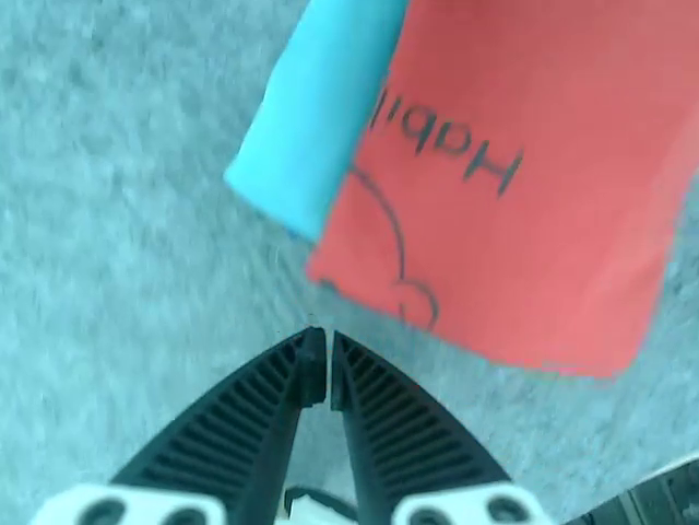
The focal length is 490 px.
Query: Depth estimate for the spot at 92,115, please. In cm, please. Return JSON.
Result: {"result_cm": 23.3}
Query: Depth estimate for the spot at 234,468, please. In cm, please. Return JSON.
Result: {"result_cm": 8.5}
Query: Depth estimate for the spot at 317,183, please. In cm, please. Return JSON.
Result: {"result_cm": 20.7}
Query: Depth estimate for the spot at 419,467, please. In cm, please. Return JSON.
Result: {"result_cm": 8.6}
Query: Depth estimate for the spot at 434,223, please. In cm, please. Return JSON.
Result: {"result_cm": 19.6}
